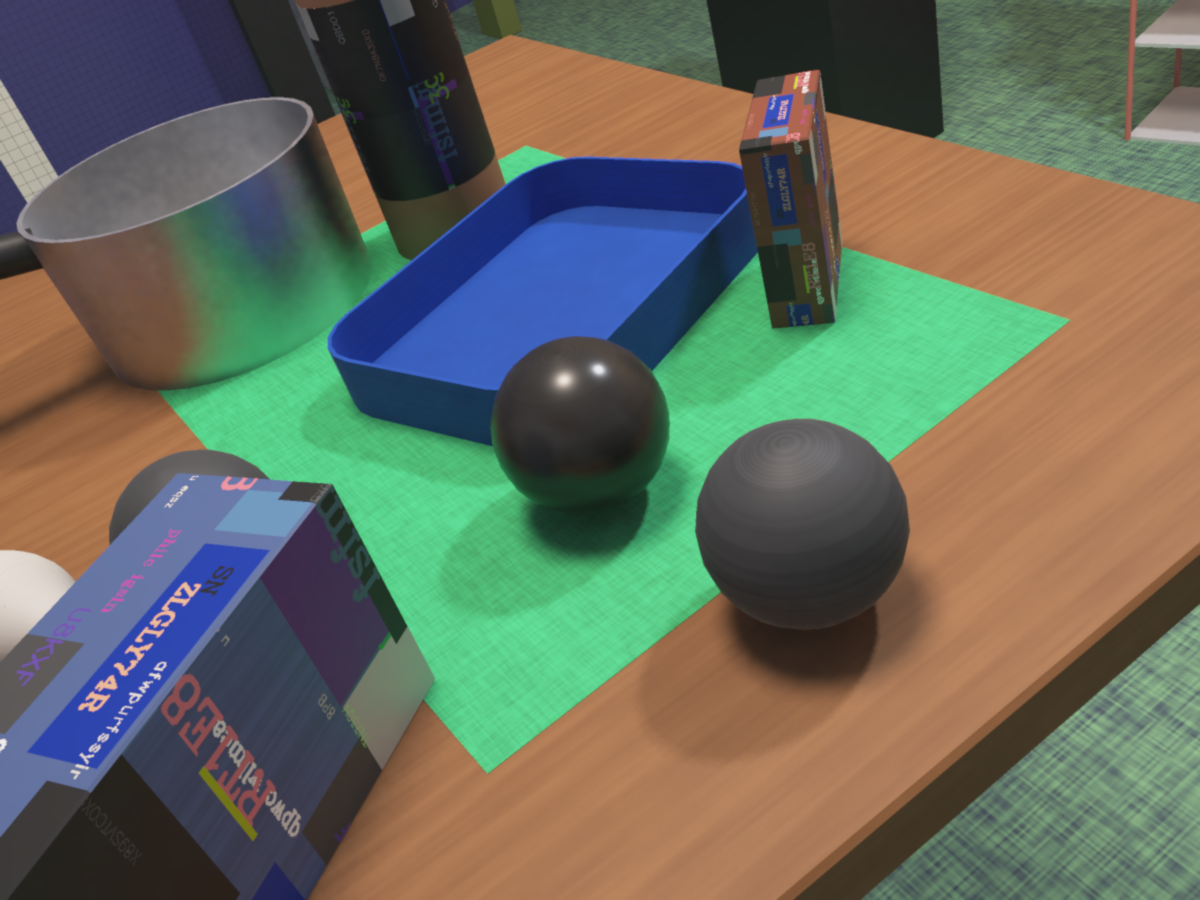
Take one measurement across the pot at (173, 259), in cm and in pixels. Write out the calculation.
True size: about 15.9 cm
Endpoints: (66, 302), (344, 192)
Size in the image = sqrt((344 - 66)^2 + (302 - 192)^2) = 299 px
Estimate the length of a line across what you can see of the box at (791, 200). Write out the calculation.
True size: about 11.1 cm
Endpoints: (775, 77), (807, 324)
Size in the image = sqrt((807 - 775)^2 + (324 - 77)^2) = 249 px
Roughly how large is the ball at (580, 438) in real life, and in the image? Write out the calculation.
True size: about 6.6 cm
Endpoints: (580, 336), (580, 515)
Size in the image = 515 - 336 = 179 px
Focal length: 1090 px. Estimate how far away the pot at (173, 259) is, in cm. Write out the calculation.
Distance from the camera = focal length * true size / size in the image = 1090 * 15.9 / 299 = 58.0 cm
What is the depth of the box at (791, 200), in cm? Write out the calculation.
Distance from the camera = focal length * true size / size in the image = 1090 * 11.1 / 249 = 48.6 cm
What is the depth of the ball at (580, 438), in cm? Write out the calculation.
Distance from the camera = focal length * true size / size in the image = 1090 * 6.6 / 179 = 40.2 cm
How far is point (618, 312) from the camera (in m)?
0.536
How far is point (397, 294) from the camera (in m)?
0.564
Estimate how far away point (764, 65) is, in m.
2.177
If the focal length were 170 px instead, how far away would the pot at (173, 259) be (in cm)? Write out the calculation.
Distance from the camera = focal length * true size / size in the image = 170 * 15.9 / 299 = 9.0 cm
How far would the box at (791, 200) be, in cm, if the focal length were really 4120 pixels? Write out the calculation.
Distance from the camera = focal length * true size / size in the image = 4120 * 11.1 / 249 = 183.7 cm
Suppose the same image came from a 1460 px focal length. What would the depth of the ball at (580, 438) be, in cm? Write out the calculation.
Distance from the camera = focal length * true size / size in the image = 1460 * 6.6 / 179 = 53.8 cm
